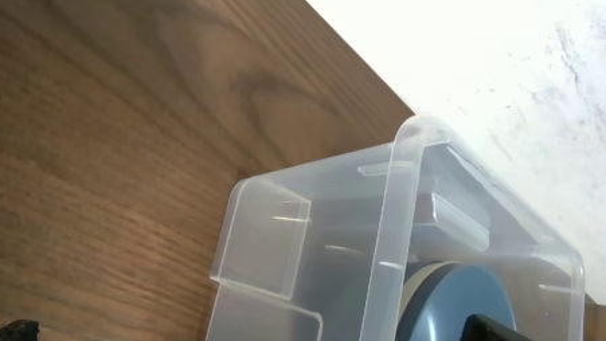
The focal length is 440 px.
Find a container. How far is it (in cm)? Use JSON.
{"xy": [397, 207], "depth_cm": 18.2}
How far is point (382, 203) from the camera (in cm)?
18.5
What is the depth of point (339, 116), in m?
0.375
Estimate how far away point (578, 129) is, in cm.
39.8
